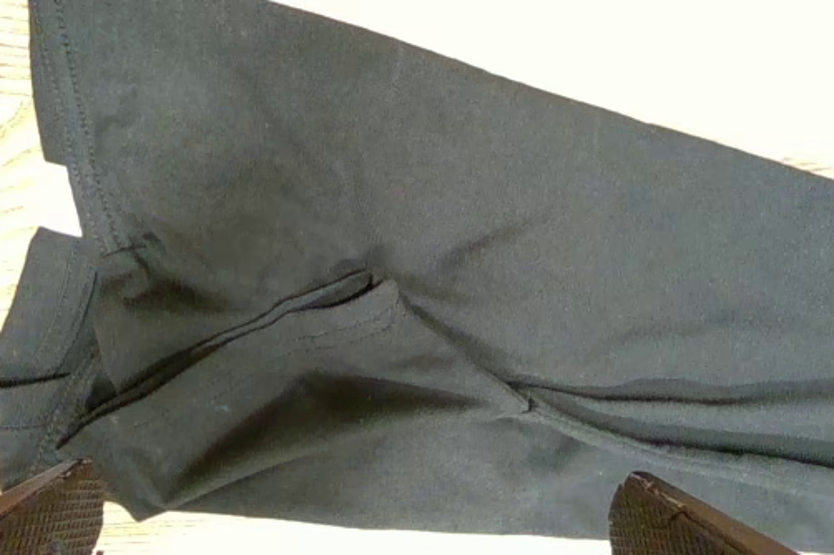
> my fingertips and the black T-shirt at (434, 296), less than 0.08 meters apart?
no
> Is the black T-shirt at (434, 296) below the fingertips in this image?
no
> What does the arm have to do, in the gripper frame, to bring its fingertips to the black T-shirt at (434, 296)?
0.034 meters right; 0.035 meters down; 0.151 meters forward
